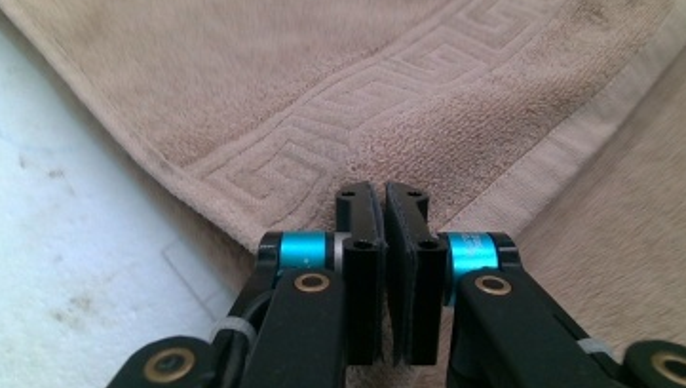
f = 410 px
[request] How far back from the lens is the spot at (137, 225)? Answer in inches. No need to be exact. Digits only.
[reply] 6
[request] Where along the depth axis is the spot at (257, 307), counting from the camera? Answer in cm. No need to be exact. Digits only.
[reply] 7
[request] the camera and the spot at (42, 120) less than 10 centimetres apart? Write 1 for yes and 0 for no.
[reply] 0
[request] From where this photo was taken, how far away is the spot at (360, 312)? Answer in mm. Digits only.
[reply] 82
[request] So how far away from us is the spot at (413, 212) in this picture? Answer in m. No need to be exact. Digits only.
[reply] 0.09
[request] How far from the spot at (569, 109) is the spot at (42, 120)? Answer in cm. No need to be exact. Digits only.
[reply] 21
